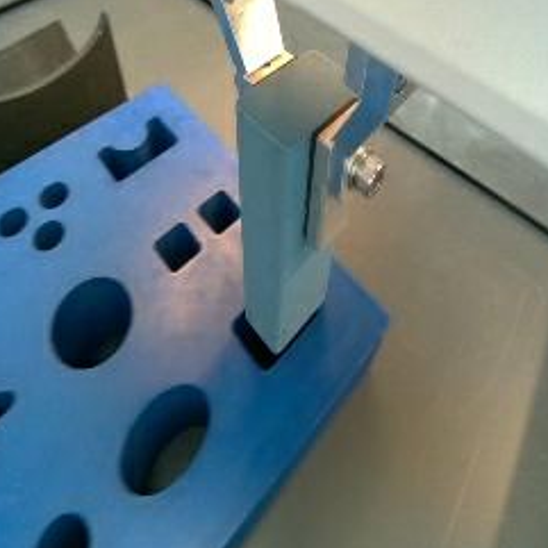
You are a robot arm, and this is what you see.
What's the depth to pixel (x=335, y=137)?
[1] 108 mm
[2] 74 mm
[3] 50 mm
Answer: 1
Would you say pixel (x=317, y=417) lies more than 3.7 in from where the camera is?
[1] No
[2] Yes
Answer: 2
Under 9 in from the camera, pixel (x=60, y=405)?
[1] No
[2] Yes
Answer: 2
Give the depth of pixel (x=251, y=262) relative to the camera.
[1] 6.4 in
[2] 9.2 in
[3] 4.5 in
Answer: 1
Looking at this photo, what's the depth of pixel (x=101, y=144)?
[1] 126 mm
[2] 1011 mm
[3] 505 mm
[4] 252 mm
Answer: 4
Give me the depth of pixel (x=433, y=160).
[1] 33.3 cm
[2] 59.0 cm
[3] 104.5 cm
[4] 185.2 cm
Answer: 1
